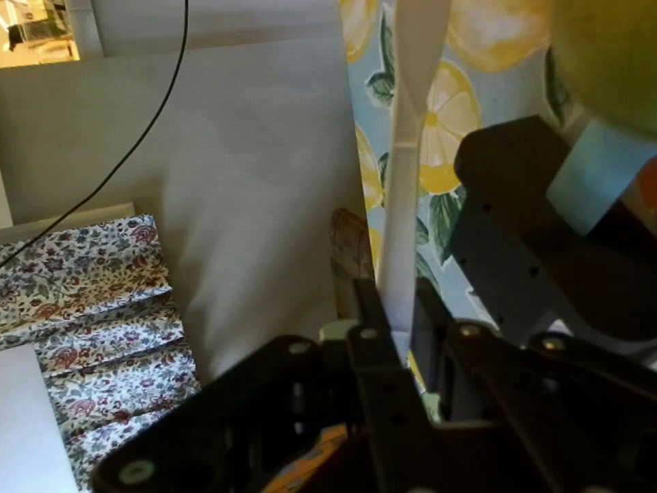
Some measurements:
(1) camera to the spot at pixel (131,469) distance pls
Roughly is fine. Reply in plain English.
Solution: The distance from the camera to the spot at pixel (131,469) is 8 cm.
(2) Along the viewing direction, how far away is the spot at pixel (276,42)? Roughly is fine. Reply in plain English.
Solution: The camera's distance to the spot at pixel (276,42) comes out to 133 cm.
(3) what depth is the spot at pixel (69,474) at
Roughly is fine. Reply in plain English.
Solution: From where the picture was taken, the spot at pixel (69,474) is about 117 cm away.
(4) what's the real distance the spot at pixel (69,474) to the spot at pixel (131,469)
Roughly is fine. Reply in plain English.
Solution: In the real scene, the spot at pixel (69,474) and the spot at pixel (131,469) are separated by 133 cm, point to point.
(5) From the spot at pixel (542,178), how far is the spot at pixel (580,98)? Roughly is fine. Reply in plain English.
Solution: Going straight from the spot at pixel (542,178) to the spot at pixel (580,98) covers 7 cm.
